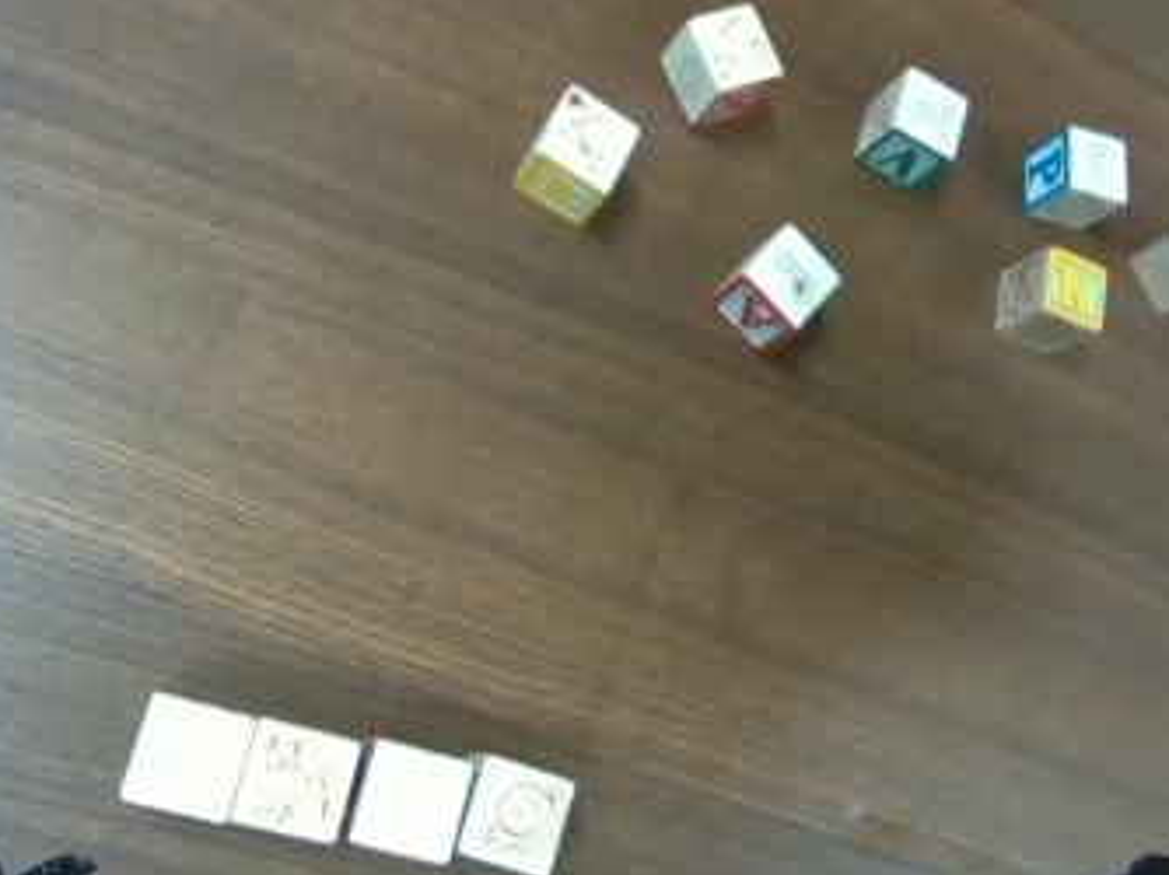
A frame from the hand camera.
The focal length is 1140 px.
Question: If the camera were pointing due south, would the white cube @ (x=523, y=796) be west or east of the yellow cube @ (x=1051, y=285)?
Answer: east

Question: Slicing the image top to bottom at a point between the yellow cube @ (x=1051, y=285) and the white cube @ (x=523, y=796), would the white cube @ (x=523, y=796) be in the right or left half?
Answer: left

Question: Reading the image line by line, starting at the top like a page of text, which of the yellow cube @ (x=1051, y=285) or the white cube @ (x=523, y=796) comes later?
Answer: the white cube

